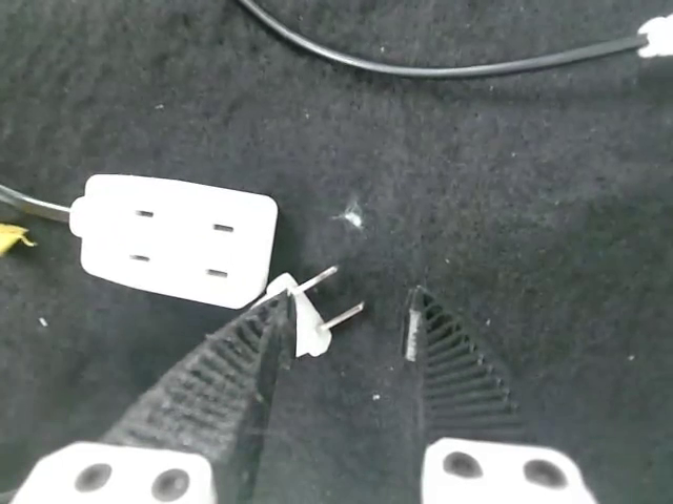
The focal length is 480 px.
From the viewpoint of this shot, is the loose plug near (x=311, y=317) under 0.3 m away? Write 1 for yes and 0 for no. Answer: 1
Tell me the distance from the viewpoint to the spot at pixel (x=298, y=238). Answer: In this image, the depth of the spot at pixel (x=298, y=238) is roughly 0.136 m.
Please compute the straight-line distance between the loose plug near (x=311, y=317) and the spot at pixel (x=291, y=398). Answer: Measured point to point, the loose plug near (x=311, y=317) and the spot at pixel (x=291, y=398) are 0.027 m apart.
